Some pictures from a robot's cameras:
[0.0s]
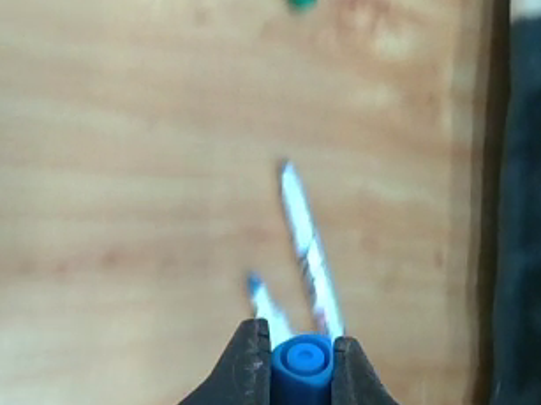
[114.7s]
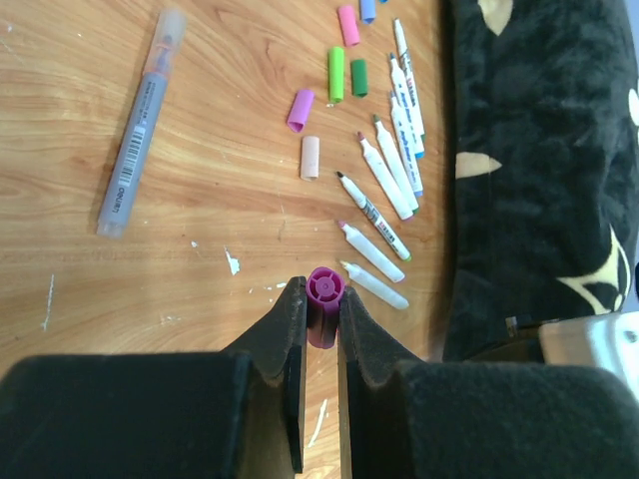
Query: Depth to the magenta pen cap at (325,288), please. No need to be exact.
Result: Approx. 0.13 metres.
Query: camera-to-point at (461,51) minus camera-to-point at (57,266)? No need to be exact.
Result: Approx. 0.33 metres.
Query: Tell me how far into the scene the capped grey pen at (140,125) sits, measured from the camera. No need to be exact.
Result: Approx. 0.18 metres.
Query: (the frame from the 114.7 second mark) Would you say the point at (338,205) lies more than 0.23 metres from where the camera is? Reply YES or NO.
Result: YES.
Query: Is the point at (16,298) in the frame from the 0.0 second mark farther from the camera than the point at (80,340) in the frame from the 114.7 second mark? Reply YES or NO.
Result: YES.
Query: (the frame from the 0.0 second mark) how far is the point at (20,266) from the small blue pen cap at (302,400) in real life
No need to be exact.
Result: Approx. 0.13 metres.
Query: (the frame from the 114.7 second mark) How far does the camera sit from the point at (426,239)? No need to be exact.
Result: Approx. 0.45 metres.
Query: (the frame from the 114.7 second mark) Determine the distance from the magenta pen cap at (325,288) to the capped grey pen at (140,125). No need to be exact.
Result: Approx. 0.12 metres.
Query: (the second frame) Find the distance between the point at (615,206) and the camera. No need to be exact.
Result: Approx. 0.44 metres.
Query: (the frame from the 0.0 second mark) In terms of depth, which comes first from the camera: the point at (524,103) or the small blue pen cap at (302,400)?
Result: The small blue pen cap at (302,400).
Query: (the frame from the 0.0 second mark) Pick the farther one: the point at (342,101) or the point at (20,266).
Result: The point at (342,101).
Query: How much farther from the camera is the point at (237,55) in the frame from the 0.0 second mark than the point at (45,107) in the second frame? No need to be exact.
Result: 0.12 metres.
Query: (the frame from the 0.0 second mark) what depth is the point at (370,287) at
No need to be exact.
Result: Approx. 0.32 metres.
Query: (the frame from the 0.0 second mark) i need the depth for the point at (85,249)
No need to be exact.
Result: Approx. 0.23 metres.
